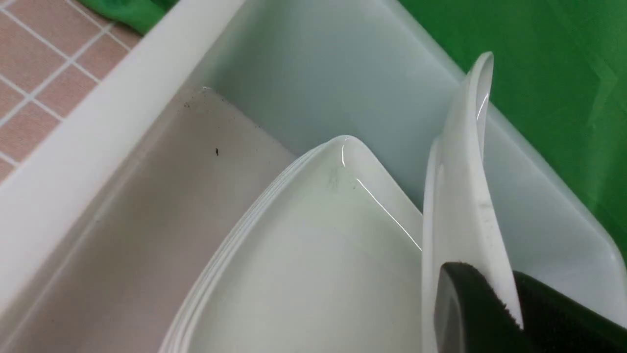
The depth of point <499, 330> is 8.6 centimeters.
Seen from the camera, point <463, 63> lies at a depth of 31.4 centimeters.
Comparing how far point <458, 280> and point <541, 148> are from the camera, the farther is point <541, 148>.
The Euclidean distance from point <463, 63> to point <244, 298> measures 21.7 centimeters.
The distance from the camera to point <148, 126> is 14.0 centimeters.
